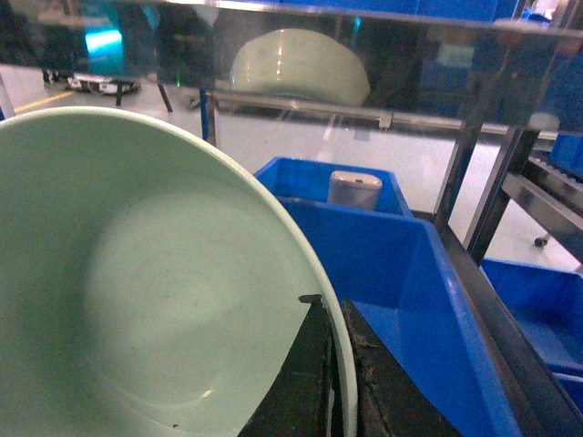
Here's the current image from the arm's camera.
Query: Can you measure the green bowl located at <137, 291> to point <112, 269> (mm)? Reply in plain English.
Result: approx 11 millimeters
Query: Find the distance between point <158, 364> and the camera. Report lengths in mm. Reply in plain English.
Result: Point <158, 364> sits about 125 millimeters away.
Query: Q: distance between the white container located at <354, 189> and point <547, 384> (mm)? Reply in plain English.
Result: About 543 millimeters.
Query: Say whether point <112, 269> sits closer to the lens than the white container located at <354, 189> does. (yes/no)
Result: Yes
